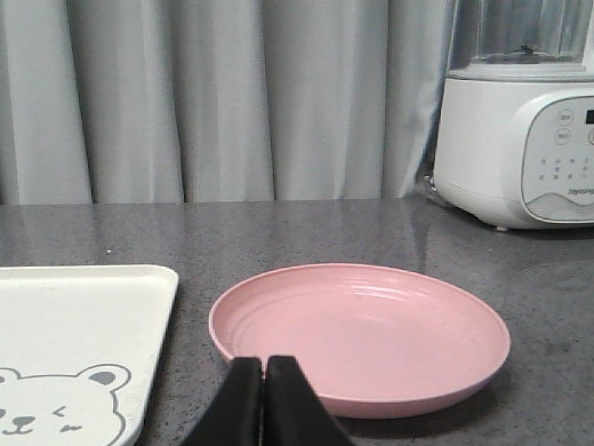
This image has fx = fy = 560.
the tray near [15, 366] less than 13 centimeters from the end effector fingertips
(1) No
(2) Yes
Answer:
(1)
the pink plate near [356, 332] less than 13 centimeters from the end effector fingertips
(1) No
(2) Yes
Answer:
(1)
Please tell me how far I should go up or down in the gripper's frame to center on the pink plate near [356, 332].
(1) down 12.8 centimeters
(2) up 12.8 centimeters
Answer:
(1)
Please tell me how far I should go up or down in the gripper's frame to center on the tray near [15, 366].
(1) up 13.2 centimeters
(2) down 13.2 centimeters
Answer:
(2)
